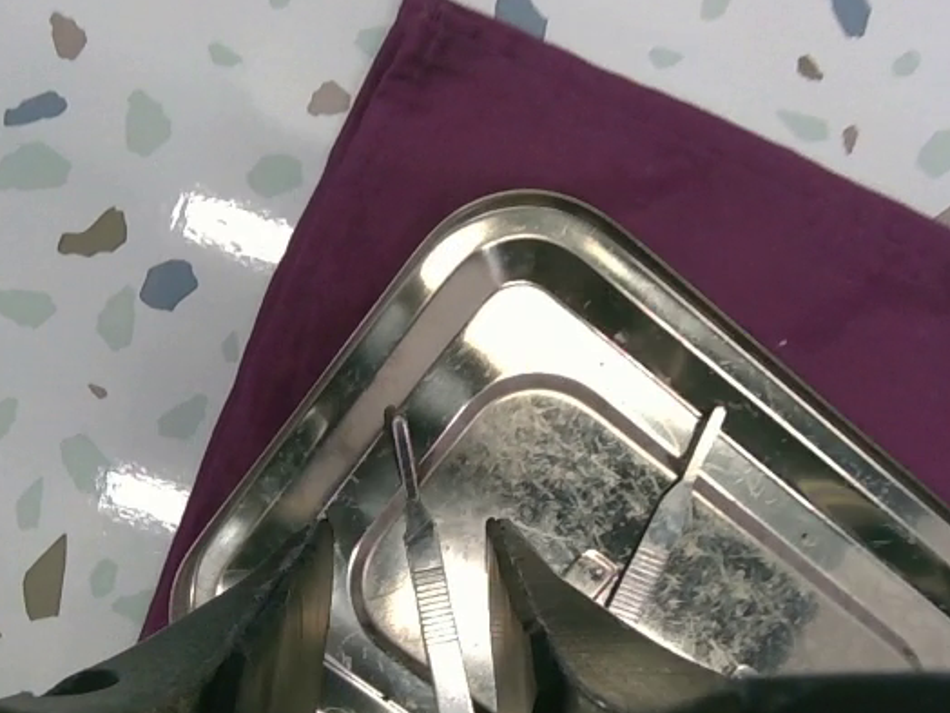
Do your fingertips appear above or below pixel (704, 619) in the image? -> Above.
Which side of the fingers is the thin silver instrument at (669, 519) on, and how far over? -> 70 millimeters to the right.
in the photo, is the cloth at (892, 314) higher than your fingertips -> Yes.
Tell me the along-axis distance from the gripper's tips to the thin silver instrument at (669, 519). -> 28 millimeters.
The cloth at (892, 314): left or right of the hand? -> Right.
